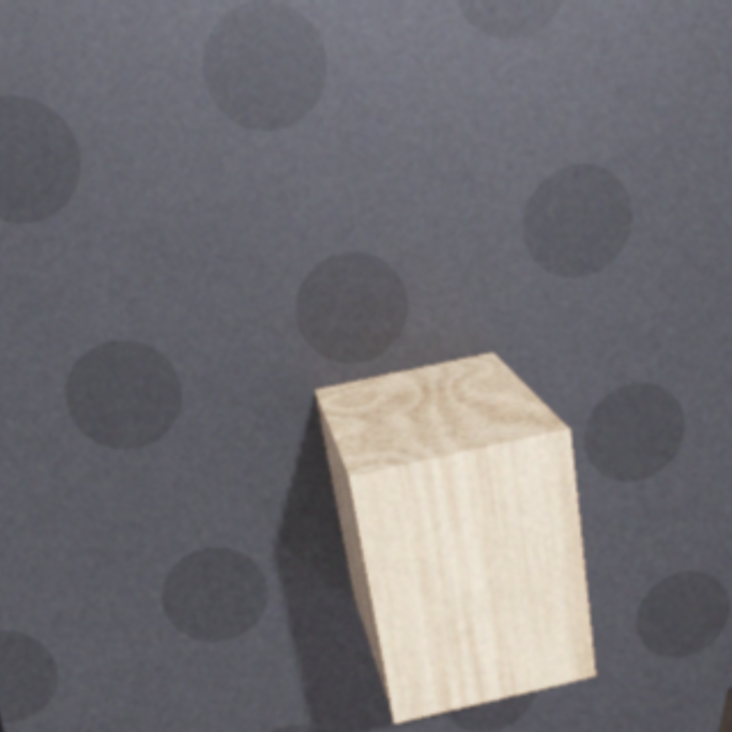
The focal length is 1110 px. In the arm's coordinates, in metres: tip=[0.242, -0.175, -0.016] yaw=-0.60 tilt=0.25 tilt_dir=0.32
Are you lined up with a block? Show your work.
Block: pixel (459, 532)
Spot straight below the gripper: (294, 473)
Offset right in the picture: about 0.020 m
Offset up in the picture: about 0.005 m, ignoring height (the point only appears below the landing spot because of the viewpoint)
Picture right, in the arm's axes = (cos(yaw), sin(yaw)) = (cos(-0.60), sin(-0.60)) = (0.825, -0.565)
Picture up, in the arm's axes = (-sin(yaw), cos(yaw)) = (0.565, 0.825)
Move = offset right * picture right + offset up * picture up = 0.020 * (0.825, -0.565) + 0.005 * (0.565, 0.825) = (0.019, -0.007) m
Target = tip + move = (0.242, -0.175) + (0.019, -0.007) = (0.261, -0.182) m
Length of the move = sqrt(0.019^2 + (-0.007)^2) = 0.02025 m
Lined up (within 0.02 m)? 0.02025 >= 0.02, so no
